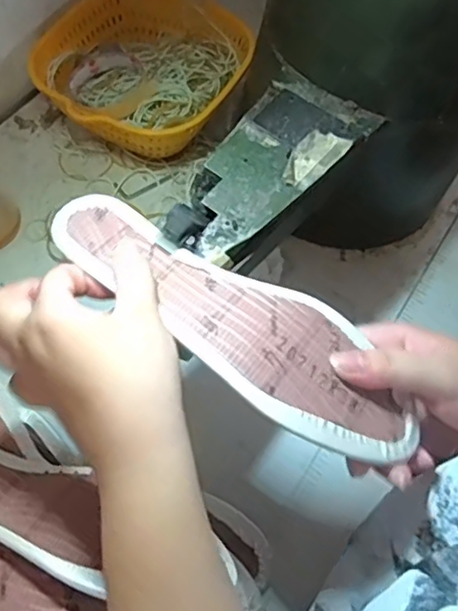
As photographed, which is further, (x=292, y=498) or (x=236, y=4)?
(x=236, y=4)

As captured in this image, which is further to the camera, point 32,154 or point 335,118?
point 32,154

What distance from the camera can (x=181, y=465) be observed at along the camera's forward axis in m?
0.291

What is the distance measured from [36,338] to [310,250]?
347 millimetres

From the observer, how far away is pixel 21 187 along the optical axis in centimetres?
58.2

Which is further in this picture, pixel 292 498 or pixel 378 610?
pixel 292 498

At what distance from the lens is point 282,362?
32.4cm

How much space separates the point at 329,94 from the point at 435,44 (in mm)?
219

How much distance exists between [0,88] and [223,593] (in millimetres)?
535

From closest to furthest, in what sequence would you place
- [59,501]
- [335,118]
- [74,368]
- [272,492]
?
1. [74,368]
2. [59,501]
3. [335,118]
4. [272,492]

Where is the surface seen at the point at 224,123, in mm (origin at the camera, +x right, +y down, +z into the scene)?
(-6, -203, 620)

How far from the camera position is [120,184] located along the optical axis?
59.7 centimetres

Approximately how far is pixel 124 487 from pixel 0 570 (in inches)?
5.61

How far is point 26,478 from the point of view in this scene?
1.330ft

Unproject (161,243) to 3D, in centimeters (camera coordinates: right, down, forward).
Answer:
(-4.3, -4.1, 36.1)

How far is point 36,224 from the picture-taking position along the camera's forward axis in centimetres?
57.1

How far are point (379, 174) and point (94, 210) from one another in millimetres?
357

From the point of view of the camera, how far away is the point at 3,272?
1.808ft

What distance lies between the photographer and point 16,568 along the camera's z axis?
0.365 metres

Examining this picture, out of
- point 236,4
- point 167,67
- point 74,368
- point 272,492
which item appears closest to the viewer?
point 74,368

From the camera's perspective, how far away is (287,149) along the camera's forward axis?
406 millimetres

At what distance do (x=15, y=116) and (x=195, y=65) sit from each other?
210 millimetres

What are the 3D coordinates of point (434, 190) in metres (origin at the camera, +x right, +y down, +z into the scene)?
(0.218, -0.127, 0.622)
